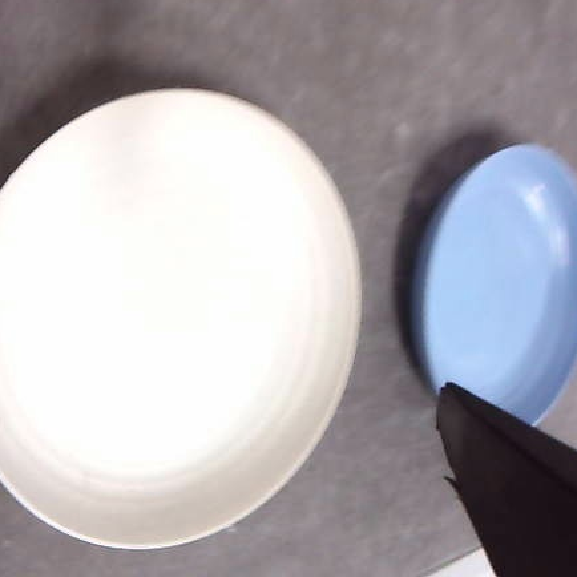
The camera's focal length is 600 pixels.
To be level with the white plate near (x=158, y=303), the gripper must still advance 0.156 meters.
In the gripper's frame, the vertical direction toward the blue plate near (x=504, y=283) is down.
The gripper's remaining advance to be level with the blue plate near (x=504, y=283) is 0.292 meters.
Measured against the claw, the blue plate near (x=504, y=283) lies right.
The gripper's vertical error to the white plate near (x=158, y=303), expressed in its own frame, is 0.050 meters down.
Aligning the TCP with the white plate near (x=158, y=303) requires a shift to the left.
